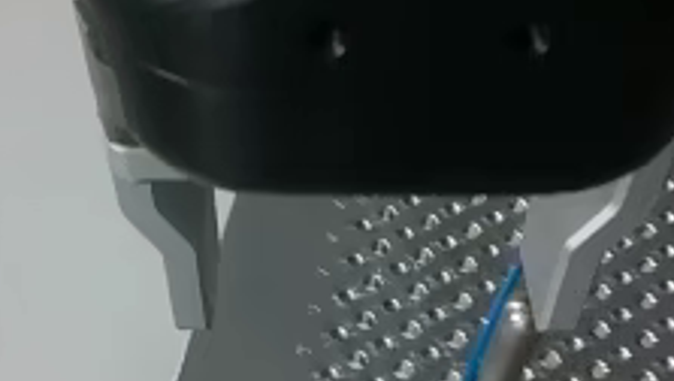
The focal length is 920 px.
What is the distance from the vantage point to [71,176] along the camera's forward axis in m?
0.470

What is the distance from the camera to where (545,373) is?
388mm

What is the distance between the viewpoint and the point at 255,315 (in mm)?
395

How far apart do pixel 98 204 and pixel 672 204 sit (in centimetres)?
28.2

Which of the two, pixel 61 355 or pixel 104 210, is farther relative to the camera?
pixel 104 210

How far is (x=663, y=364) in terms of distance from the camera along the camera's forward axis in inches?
15.69

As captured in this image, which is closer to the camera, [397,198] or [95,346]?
[95,346]

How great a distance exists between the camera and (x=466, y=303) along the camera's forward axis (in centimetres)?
41.1

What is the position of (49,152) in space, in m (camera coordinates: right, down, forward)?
(-0.150, -0.020, 0.479)

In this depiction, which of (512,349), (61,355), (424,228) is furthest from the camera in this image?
(424,228)

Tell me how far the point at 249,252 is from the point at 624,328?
169mm

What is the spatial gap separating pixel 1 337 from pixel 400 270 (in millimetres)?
184

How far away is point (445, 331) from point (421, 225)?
57mm

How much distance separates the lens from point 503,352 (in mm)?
236

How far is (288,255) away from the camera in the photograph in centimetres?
41.6

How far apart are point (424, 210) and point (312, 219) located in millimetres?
54

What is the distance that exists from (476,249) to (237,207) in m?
0.113

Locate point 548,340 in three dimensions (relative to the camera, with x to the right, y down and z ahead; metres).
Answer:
(0.092, 0.065, 0.399)

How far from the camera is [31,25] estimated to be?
53.9 centimetres

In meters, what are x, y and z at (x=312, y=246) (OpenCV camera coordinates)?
(-0.011, 0.026, 0.420)

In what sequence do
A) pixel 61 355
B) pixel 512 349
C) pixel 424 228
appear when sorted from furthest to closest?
pixel 424 228, pixel 61 355, pixel 512 349

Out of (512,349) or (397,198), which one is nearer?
(512,349)

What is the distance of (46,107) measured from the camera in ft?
1.638
